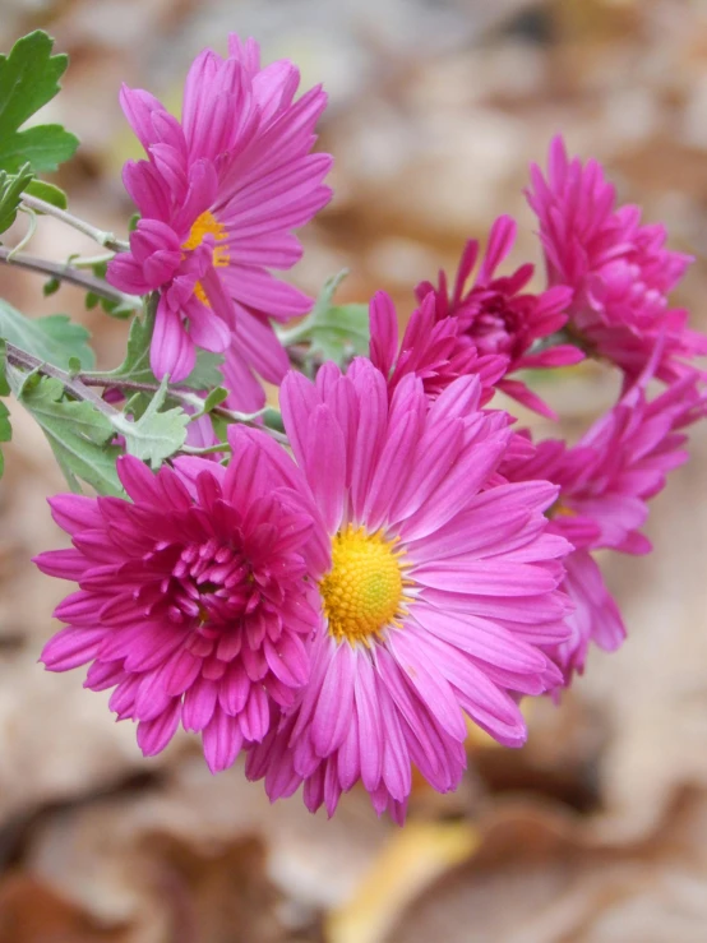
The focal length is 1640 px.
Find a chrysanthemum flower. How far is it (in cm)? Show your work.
Location: (411, 588)
Edge pixels: (396, 818), (419, 378)
Apparent span = sqrt((419 - 396)^2 + (818 - 378)^2) = 441 px
Real span: about 4.8 cm
Distance = focal length * real span / apparent span = 1640 * 4.8 / 441 = 17.9 cm
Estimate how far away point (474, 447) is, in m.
0.18
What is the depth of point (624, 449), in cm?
21.6
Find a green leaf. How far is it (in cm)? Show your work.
Location: (332, 327)
Edge pixels: (285, 343), (368, 309)
Apparent span = sqrt((368 - 285)^2 + (343 - 309)^2) = 90 px
Real span: about 1.2 cm
Distance = focal length * real span / apparent span = 1640 * 1.2 / 90 = 21.9 cm
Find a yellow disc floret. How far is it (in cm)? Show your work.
Location: (363, 585)
Edge pixels: (357, 641), (364, 528)
Apparent span = sqrt((364 - 357)^2 + (641 - 528)^2) = 113 px
Real span: about 1.3 cm
Distance = focal length * real span / apparent span = 1640 * 1.3 / 113 = 18.9 cm
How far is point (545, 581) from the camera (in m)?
0.18
